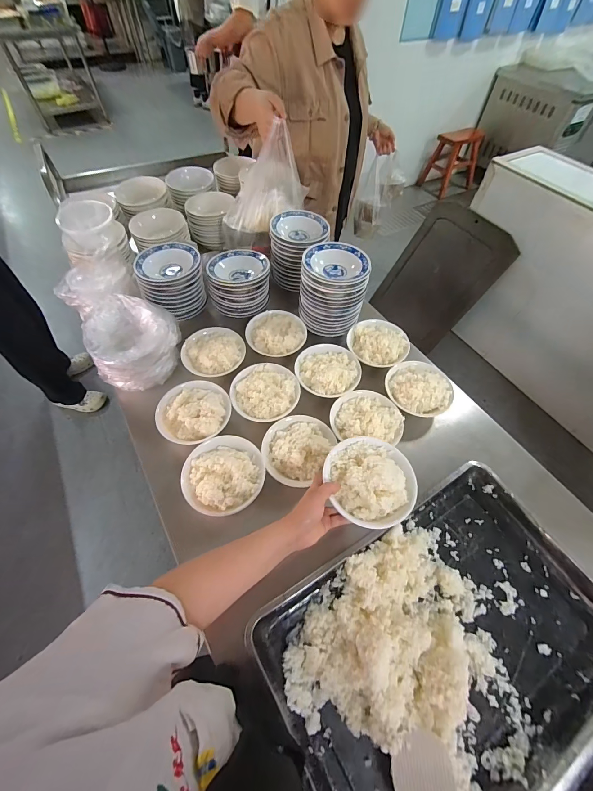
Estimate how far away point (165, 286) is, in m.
0.853
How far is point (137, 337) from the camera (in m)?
0.760
